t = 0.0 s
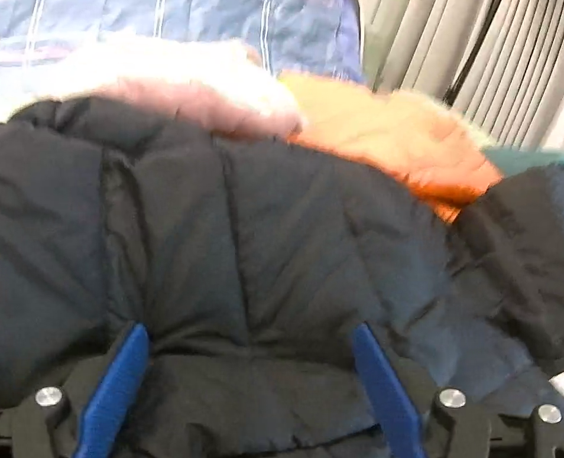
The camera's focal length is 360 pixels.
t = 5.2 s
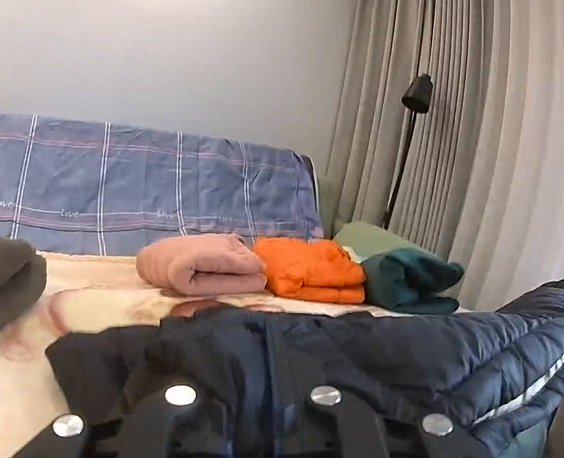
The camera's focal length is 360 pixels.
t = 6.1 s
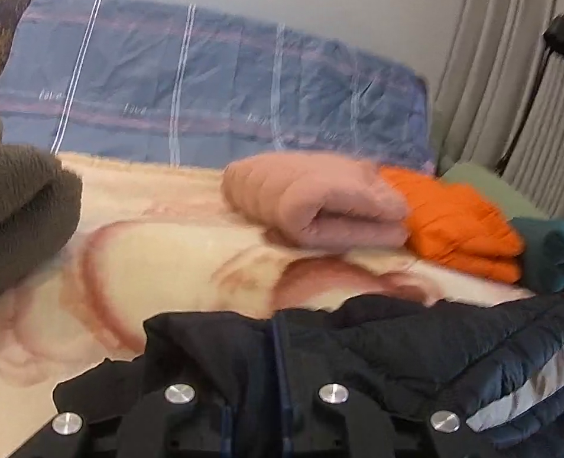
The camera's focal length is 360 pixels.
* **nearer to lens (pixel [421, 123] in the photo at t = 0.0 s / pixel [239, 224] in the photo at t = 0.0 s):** pixel [239, 224] in the photo at t = 0.0 s
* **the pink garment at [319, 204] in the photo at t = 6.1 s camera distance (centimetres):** 48.0
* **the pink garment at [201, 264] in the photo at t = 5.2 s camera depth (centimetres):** 72.7
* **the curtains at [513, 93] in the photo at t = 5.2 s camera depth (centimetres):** 119.5
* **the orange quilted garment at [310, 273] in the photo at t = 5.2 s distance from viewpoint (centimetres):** 81.7
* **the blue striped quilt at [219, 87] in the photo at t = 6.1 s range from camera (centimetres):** 104.3
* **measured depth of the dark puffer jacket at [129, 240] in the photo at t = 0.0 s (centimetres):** 13.8
